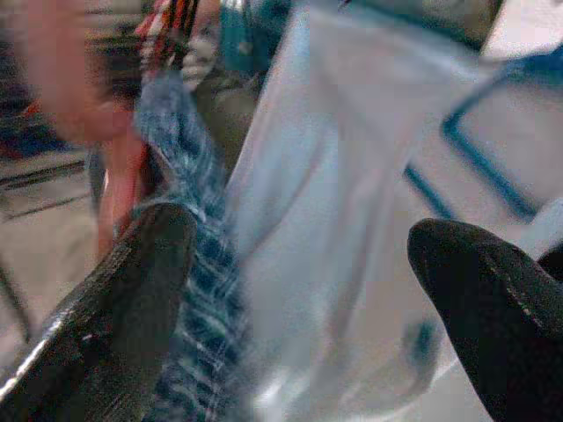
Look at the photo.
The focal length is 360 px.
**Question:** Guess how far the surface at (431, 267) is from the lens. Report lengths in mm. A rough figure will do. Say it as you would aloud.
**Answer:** Ninety-five millimetres

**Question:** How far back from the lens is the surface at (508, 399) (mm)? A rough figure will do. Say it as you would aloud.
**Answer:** Sixty-six millimetres

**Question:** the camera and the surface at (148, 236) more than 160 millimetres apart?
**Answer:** No

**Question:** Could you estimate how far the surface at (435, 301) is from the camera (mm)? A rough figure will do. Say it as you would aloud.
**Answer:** Ninety-two millimetres

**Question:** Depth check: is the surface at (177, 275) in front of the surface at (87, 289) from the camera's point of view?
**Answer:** No

